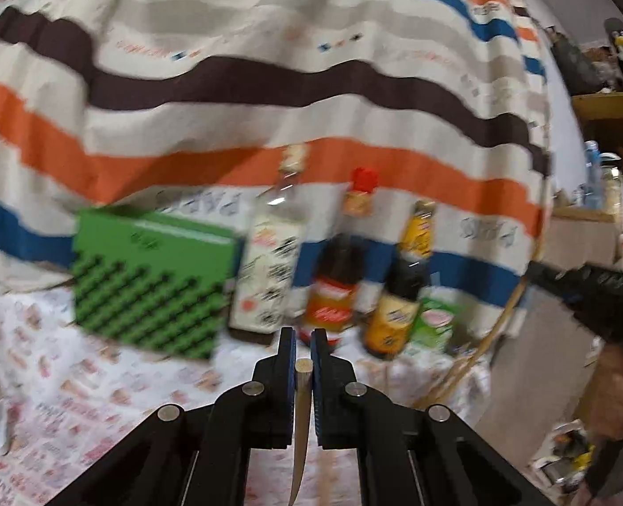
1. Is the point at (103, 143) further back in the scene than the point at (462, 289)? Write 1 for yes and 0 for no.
0
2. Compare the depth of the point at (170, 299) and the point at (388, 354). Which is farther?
The point at (388, 354).
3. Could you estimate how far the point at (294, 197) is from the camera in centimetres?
32.4 cm.
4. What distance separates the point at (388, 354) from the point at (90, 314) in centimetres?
40.0 cm.
